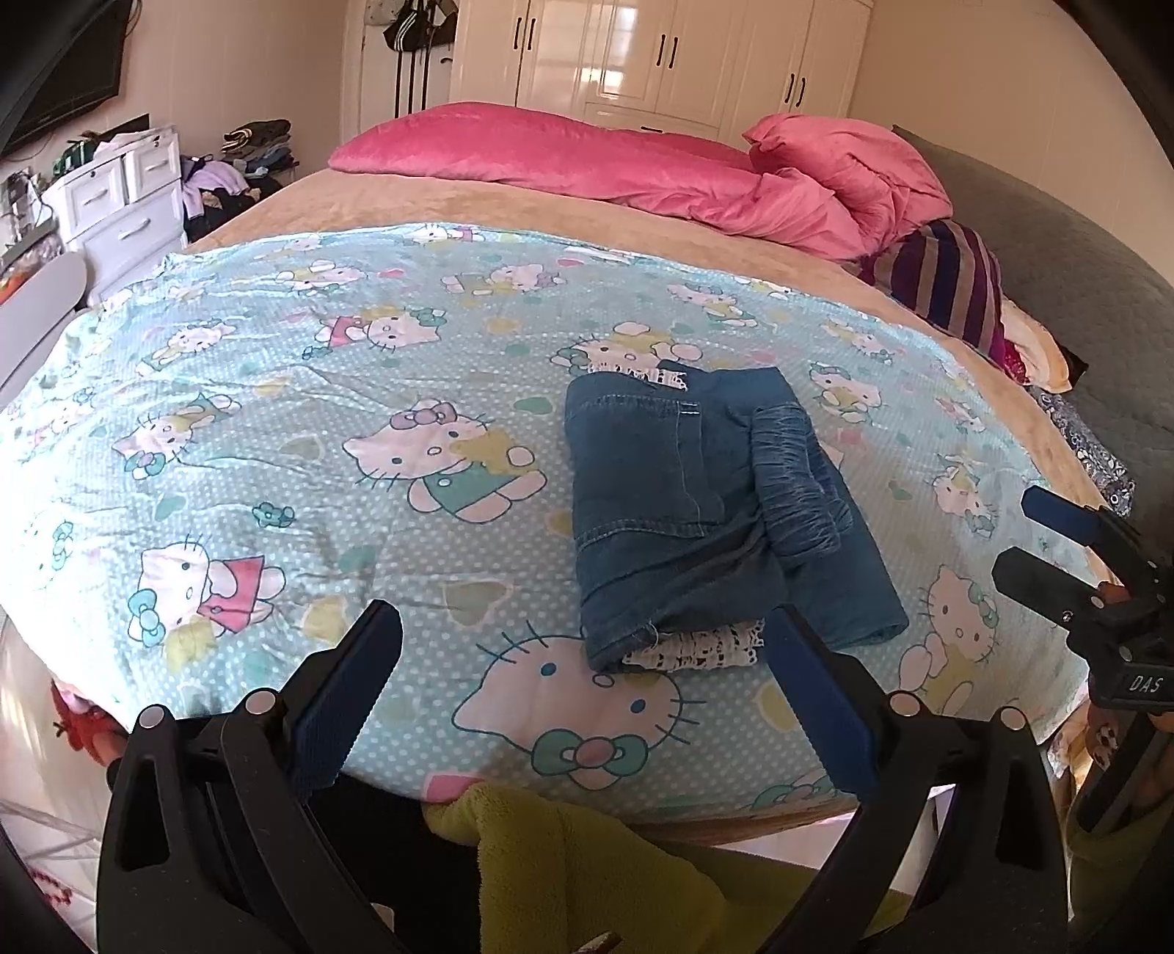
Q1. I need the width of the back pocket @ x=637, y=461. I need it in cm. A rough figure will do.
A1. 7 centimetres.

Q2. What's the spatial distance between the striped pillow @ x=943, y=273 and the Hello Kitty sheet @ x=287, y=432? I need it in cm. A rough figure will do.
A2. 122 centimetres.

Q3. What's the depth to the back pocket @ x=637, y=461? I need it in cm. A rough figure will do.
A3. 23 centimetres.

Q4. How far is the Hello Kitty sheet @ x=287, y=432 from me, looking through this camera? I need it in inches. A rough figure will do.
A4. 10 inches.

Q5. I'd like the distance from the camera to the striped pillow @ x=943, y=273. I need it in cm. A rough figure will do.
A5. 70 centimetres.

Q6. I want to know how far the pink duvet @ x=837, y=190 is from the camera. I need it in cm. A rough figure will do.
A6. 77 centimetres.

